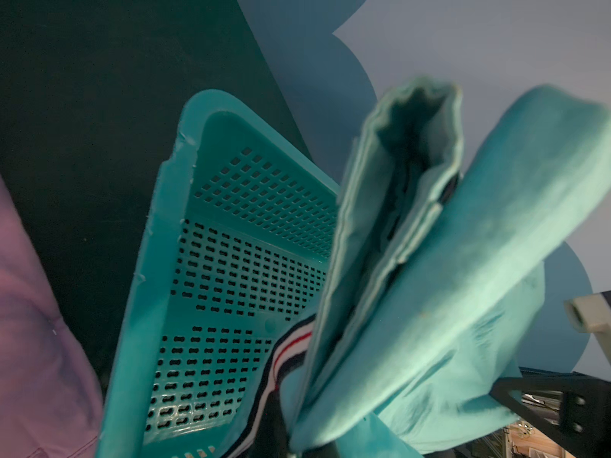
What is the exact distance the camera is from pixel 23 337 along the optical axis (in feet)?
0.47

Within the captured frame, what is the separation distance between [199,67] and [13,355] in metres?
0.26

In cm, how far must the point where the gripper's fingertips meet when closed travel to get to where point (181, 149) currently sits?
12.8

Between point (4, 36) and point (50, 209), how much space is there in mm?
104

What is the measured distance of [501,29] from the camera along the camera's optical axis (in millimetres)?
291

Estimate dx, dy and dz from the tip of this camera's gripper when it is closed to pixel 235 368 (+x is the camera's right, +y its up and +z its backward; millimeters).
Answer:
(-69, -79, -160)

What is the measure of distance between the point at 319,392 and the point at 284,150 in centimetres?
17.5

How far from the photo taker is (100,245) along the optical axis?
0.18 metres

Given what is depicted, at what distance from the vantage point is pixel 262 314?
28.7cm

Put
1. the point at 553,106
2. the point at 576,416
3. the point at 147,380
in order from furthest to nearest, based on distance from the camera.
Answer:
the point at 576,416 → the point at 147,380 → the point at 553,106

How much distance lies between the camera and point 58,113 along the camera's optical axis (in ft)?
0.57

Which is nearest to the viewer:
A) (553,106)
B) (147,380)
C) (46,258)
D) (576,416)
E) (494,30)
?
(553,106)

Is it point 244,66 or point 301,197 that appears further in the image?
point 244,66

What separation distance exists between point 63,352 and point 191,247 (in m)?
0.11

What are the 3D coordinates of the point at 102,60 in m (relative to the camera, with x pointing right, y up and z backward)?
(-0.157, 0.122, -0.197)

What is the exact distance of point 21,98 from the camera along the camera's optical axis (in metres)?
0.16

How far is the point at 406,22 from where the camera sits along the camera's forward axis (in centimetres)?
31.3

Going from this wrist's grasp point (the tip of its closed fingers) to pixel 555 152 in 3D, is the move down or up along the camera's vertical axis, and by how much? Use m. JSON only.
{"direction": "up", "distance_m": 0.066}

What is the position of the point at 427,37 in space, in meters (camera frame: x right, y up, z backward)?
(0.146, 0.215, -0.314)

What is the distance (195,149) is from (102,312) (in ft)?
0.42

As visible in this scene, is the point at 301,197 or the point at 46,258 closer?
the point at 46,258

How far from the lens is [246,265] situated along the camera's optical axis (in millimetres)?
278

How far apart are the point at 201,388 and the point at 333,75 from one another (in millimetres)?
385

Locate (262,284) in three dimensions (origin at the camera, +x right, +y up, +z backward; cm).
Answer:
(-4.9, -6.0, -29.1)

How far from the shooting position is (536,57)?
0.29 meters

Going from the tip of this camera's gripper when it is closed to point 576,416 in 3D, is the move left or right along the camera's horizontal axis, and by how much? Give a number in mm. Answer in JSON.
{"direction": "right", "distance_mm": 246}

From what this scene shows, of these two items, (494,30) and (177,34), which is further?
(494,30)
